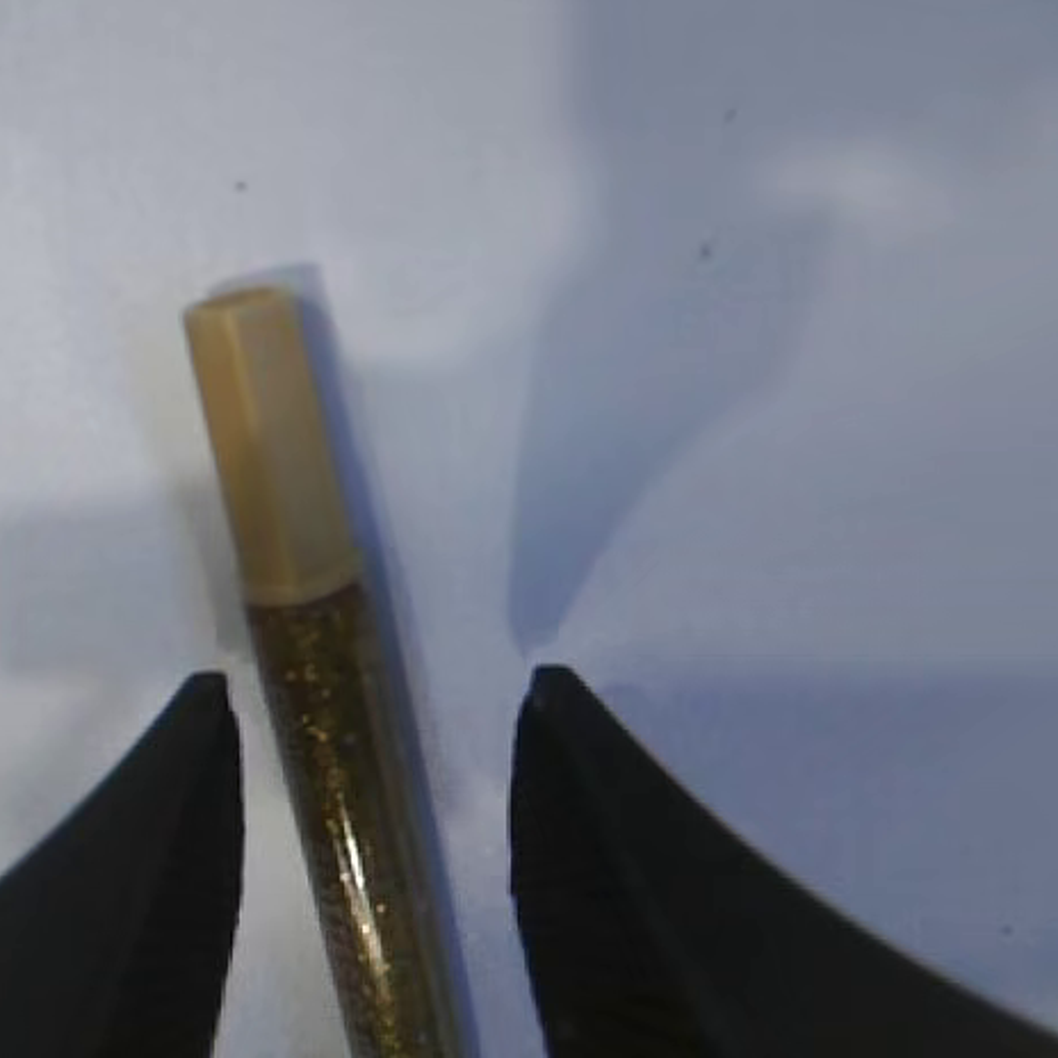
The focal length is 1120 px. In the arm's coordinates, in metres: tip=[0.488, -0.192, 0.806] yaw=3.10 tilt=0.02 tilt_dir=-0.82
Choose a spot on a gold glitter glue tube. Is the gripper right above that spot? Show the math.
Gold glitter glue tube: at (320, 719)
Spot straight below the gripper: (370, 685)
Gap right in the picture ≈ -0.005 m
Gap up in the picture ≈ -0.003 m
Picture right, in the arm's axes = (cos(yaw), sin(yaw)) = (cos(3.10), sin(3.10)) = (-0.999, 0.042)
Picture up, in the arm's axes = (-sin(yaw), cos(yaw)) = (-0.042, -0.999)
Move = gap right · picture right + gap up · picture up = -0.005 · (-0.999, 0.042) + (-0.003) · (-0.042, -0.999) = (0.005, 0.003) m
Target = tip + move = (0.488, -0.192) + (0.005, 0.003) = (0.493, -0.189) m
Distance to move = √(0.005² + 0.003²) = 0.006 m
Lined up (within 0.02 m)? 0.006 < 0.02, so yes
